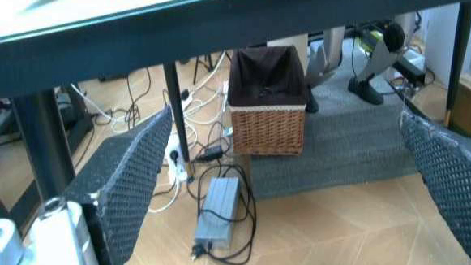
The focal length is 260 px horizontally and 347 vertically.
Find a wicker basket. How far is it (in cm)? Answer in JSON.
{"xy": [263, 130], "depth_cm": 106.3}
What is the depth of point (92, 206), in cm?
5.3
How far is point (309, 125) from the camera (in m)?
1.247
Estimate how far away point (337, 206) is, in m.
1.045
